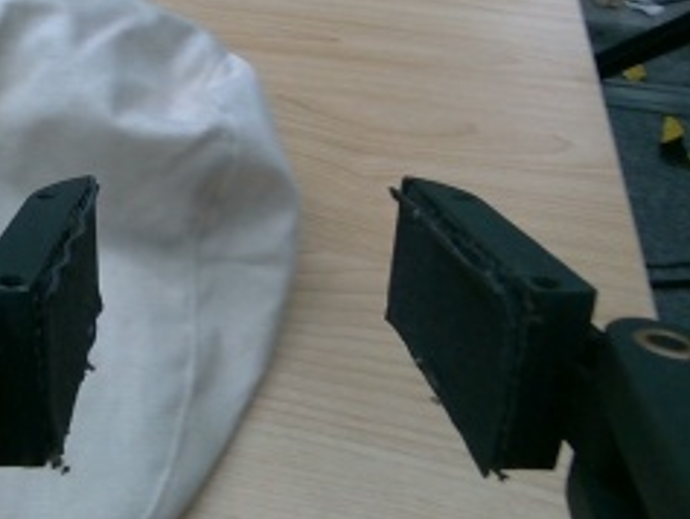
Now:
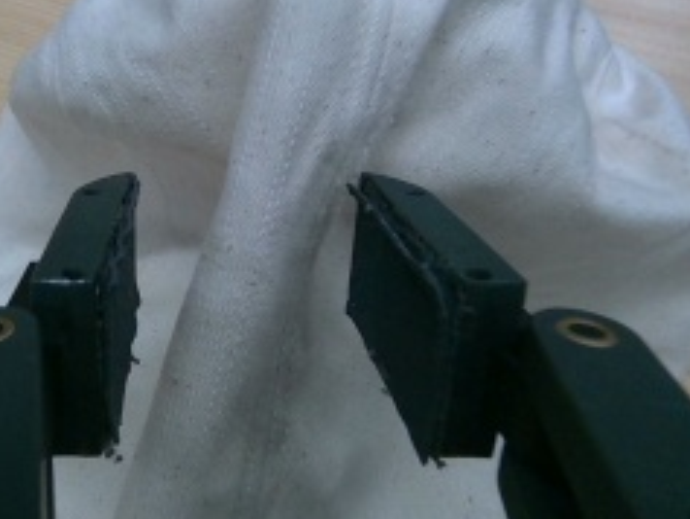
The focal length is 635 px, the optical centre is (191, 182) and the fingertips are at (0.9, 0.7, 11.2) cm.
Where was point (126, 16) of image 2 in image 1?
out of view
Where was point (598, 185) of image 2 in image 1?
[120, 114]
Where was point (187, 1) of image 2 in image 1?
out of view
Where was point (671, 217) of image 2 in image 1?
[178, 135]
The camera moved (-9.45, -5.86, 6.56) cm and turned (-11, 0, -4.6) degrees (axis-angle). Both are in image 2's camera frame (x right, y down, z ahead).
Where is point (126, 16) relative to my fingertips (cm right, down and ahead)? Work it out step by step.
In image 1: out of view, so can't triangulate
Depth by eye ~ 13.3 cm
Right of the camera = (x - centre x) * depth / focal length = (126 - 191) * 13.3 / 635 = -1.4 cm
Down from the camera = (y - centre y) * depth / focal length = (16 - 182) * 13.3 / 635 = -3.5 cm
From the fingertips = (right, down, depth) - fingertips = (-1.4, -3.5, 13.3) - (0.9, 0.7, 11.2) = (-2.3, -4.2, 2.1) cm
Between the fingers? no
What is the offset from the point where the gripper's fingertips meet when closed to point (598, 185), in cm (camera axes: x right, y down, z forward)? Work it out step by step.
In image 1: (120, 114)
Lens distortion: small
Corrected for the turn = (120, 114) rotated by (11, 0, 4.6) degrees = (128, -19)
Disparity in x = 128 - 598 = -470 px
Pixels from centre = 128 - 191 = -63 px
Depth = (focal length * move right - pixels from centre * move ahead) / disparity = (635 * (-9.45) - (-63) * 6.56) / (-470) = (-6000.75 - (-413.28)) / (-470) = -5587.47 / (-470) = 11.9 cm
Right of the camera = (x - centre x) * depth / focal length = (598 - 191) * 11.9 / 635 = 7.6 cm
Down from the camera = (y - centre y) * depth / focal length = (185 - 182) * 11.9 / 635 = 0.1 cm
From the fingertips = (right, down, depth) - fingertips = (7.6, 0.1, 11.9) - (0.9, 0.7, 11.2) = (6.7, -0.6, 0.7) cm
Between the fingers? no
